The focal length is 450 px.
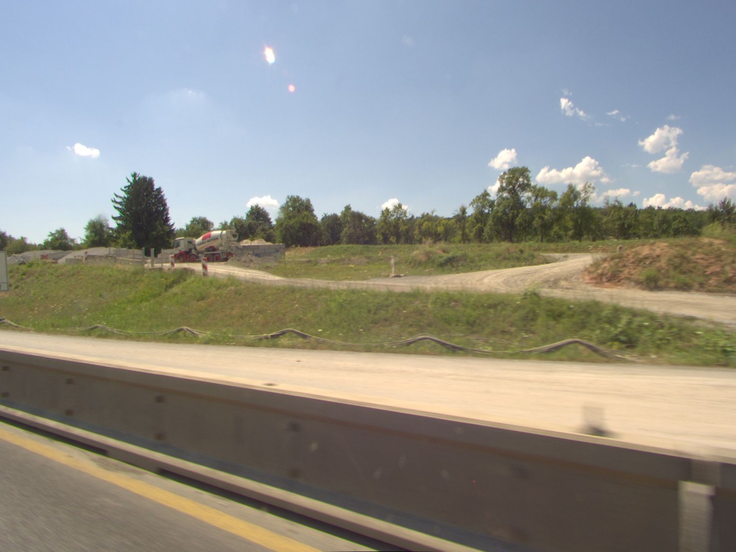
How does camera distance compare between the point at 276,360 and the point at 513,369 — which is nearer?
the point at 513,369

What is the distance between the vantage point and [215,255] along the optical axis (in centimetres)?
5609

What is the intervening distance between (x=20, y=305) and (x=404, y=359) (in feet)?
93.9

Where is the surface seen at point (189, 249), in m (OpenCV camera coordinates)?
(-22.48, -3.16, 57.62)

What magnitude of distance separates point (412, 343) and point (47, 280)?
3201cm

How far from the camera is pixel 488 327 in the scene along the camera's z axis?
46.4ft

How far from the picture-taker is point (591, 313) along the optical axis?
43.1 ft

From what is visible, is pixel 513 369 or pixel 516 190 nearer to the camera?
pixel 513 369

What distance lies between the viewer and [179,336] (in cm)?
1507

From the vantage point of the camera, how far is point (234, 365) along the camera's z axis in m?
9.19

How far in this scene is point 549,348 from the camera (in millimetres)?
10497

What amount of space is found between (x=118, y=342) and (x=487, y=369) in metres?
11.0

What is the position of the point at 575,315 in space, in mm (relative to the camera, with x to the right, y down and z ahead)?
(6217, 1148, 13347)

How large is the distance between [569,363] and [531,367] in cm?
148

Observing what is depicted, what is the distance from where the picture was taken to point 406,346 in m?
11.7

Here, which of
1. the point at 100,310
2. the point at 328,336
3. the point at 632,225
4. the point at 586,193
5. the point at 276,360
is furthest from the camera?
the point at 586,193

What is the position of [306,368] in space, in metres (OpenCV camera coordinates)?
(-1.19, 1.72, 8.73)

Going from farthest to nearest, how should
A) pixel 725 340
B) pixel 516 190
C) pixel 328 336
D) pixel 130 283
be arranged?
1. pixel 516 190
2. pixel 130 283
3. pixel 328 336
4. pixel 725 340

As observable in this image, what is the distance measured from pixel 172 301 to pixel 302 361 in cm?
1563

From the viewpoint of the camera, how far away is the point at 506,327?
13909 millimetres

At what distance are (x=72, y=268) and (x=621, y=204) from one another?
65249 millimetres

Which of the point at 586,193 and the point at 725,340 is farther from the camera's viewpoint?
the point at 586,193

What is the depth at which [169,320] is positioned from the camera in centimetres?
1975
